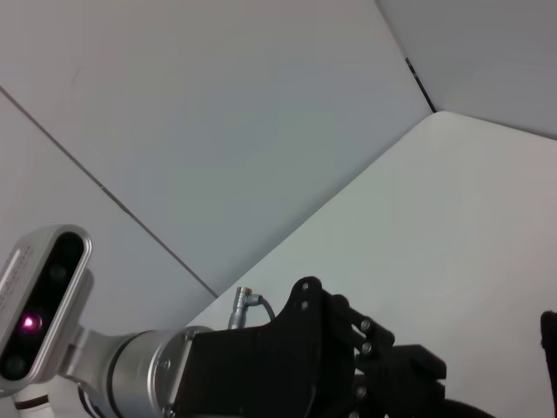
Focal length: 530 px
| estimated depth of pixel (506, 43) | 52.9 cm |
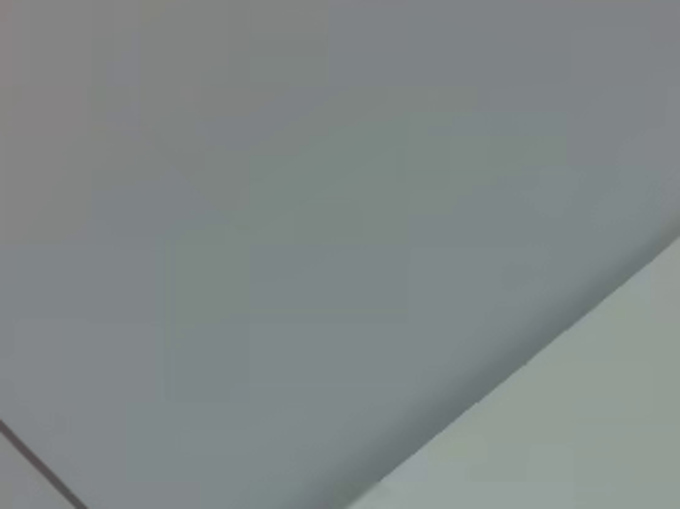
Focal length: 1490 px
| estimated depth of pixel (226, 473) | 71.7 cm |
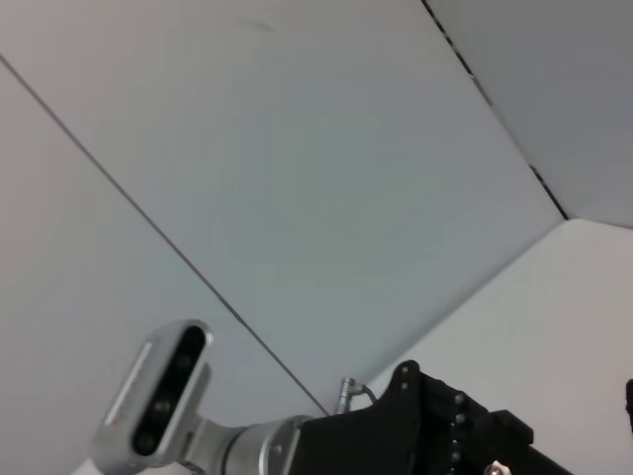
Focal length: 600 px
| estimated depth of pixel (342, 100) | 70.7 cm |
